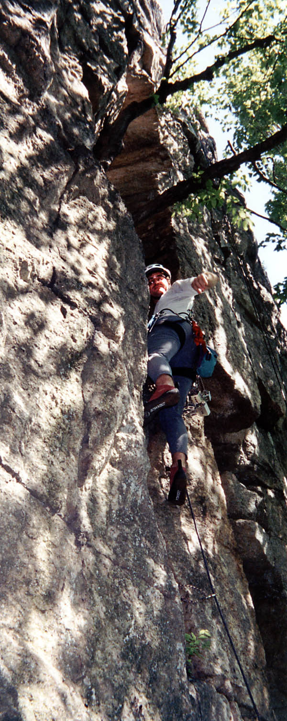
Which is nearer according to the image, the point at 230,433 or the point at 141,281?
the point at 141,281

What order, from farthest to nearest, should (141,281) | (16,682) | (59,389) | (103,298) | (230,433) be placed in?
(230,433) > (141,281) > (103,298) > (59,389) > (16,682)

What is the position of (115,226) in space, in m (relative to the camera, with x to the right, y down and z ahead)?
(-0.27, -1.27, 4.88)

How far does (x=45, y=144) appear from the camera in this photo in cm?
423

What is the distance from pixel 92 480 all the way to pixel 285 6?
24.4 feet

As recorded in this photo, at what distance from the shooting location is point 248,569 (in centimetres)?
602

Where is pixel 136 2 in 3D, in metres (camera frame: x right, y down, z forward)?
(-0.10, -4.80, 6.92)

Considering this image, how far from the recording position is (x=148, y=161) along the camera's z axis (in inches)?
299

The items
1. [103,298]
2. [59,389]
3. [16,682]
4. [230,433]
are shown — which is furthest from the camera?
[230,433]

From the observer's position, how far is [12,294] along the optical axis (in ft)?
11.0

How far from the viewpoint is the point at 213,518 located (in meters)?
5.43

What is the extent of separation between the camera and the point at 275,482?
23.6 feet

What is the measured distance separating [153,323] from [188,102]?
4958mm

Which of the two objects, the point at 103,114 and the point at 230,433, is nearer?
the point at 103,114

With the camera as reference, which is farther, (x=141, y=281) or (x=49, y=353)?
(x=141, y=281)

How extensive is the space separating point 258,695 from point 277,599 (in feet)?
4.91

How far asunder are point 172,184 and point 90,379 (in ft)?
16.2

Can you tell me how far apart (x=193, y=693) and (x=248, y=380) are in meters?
4.19

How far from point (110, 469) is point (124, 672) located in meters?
1.27

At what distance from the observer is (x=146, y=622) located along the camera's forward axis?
338 cm

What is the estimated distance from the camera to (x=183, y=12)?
6621 mm

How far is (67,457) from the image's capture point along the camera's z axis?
3348mm

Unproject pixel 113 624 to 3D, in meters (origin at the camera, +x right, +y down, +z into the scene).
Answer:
(-0.18, 1.62, 3.16)
